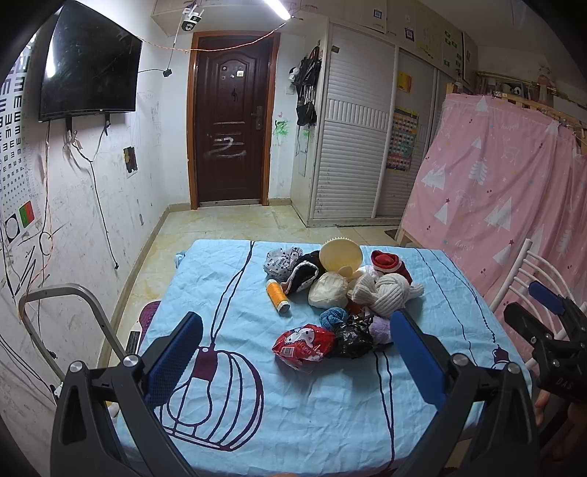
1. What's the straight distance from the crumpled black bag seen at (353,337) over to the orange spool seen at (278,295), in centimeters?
12.5 centimeters
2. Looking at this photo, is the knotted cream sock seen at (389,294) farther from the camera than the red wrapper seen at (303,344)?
Yep
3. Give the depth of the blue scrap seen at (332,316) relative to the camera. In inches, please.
10.4 inches
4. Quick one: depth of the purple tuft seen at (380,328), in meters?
0.244 meters
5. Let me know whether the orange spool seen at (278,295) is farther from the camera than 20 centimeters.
Yep
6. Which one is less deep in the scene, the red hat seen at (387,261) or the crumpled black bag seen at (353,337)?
The crumpled black bag
